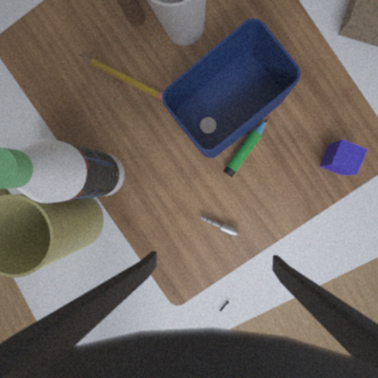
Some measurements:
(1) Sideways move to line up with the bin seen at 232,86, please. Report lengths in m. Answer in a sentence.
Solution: I'd say 0.023 m right.
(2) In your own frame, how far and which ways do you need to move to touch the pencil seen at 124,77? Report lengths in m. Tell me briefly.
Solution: 0.120 m left, 0.187 m up and 0.151 m forward, gripper frame.
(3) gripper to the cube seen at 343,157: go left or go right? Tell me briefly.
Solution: Going by the photo, right.
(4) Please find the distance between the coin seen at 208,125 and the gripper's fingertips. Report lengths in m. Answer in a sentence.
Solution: It measures 0.197 m.
